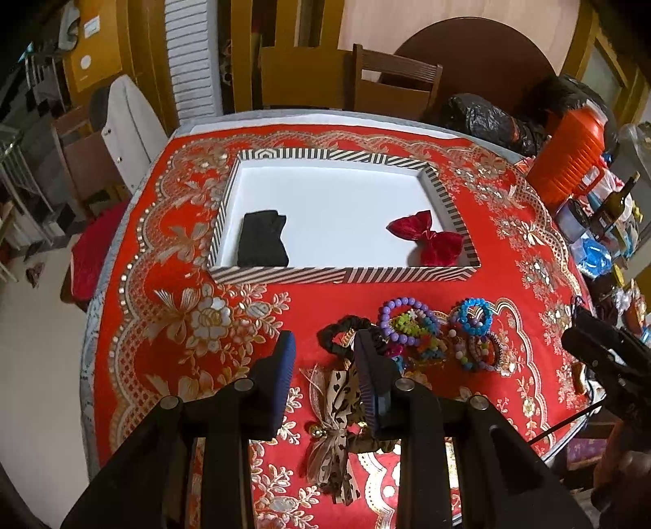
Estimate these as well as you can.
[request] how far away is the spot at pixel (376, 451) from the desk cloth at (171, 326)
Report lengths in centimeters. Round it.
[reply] 25 centimeters
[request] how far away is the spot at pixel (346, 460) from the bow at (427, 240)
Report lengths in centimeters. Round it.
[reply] 28 centimeters
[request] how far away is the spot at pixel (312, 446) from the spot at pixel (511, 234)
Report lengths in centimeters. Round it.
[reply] 49 centimeters
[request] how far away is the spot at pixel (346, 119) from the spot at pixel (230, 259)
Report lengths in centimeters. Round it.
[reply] 47 centimeters
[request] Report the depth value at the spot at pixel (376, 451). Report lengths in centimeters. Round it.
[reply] 19 centimeters
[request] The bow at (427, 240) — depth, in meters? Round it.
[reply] 0.31 meters
